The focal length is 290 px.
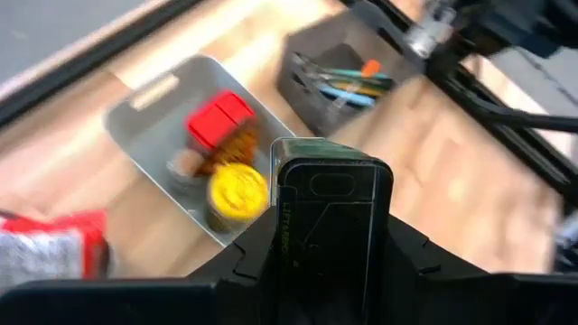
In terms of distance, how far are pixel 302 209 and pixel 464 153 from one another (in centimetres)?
54.8

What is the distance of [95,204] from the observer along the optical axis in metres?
0.314

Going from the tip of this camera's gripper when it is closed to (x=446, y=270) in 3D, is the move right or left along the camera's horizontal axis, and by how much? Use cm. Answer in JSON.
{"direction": "right", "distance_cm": 2.2}

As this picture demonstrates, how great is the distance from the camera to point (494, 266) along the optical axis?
0.466 metres

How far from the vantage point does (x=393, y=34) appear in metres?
0.471

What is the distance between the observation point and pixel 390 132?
0.486 m

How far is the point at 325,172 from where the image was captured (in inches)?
2.95

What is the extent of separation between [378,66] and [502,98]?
315mm

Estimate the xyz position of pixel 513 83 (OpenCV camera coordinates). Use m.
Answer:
(0.487, -0.180, 0.636)

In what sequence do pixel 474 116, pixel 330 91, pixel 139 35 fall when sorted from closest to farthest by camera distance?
pixel 139 35 → pixel 330 91 → pixel 474 116

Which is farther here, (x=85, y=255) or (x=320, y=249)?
(x=85, y=255)

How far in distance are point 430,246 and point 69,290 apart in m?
0.071

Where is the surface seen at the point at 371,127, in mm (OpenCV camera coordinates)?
(130, -61, 476)

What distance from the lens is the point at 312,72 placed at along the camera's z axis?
1.468 feet

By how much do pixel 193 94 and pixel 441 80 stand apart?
1.483ft

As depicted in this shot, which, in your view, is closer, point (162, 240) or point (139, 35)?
point (162, 240)

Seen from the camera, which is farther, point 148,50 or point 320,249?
point 148,50

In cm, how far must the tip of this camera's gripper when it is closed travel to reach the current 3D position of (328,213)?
3.4

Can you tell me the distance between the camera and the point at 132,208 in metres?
0.325

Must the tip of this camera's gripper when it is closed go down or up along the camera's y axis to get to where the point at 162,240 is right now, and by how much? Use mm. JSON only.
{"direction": "down", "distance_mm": 65}

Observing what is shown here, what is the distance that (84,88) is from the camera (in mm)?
349

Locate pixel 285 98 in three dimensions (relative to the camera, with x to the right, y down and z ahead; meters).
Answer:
(-0.008, -0.099, 0.436)

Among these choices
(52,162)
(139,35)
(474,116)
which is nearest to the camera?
(52,162)

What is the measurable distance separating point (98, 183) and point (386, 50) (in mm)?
465

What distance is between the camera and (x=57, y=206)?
0.302 meters

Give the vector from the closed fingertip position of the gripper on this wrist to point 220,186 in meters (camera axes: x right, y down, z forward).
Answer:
(-0.072, -0.001, 0.146)

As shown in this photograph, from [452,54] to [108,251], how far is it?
576 mm
